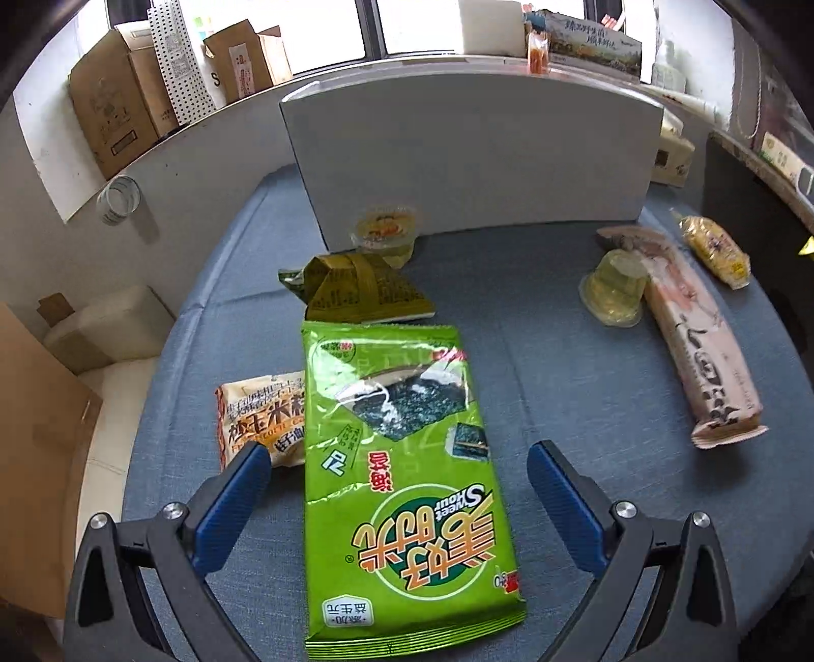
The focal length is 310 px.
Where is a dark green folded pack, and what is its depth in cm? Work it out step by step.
Position in the image: (367, 291)
Edge pixels: (291, 290), (411, 284)
Span in the image = √((411 - 291)² + (290 - 284)²) = 120 px
Real span ≈ 6.6 cm
Depth = focal length · real span / span in the image = 310 · 6.6 / 120 = 17.1 cm
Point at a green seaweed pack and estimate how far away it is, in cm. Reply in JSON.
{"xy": [402, 484], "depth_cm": 10.3}
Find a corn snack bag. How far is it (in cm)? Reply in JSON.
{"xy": [260, 423], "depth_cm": 12.8}
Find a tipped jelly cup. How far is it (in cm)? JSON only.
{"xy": [613, 288], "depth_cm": 14.9}
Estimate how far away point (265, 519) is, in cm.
12.0
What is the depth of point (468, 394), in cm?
12.9
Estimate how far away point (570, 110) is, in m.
0.139
